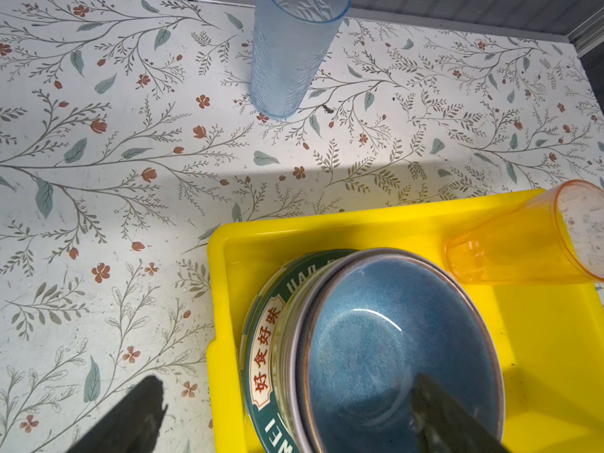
Carrying the shallow yellow plastic bin seen at (575, 434) to the blue tumbler seen at (302, 2) means a horizontal move to the left in the frame.
Along the image's vertical axis, the blue tumbler seen at (302, 2) is displaced from the shallow yellow plastic bin seen at (575, 434) in this direction: up.
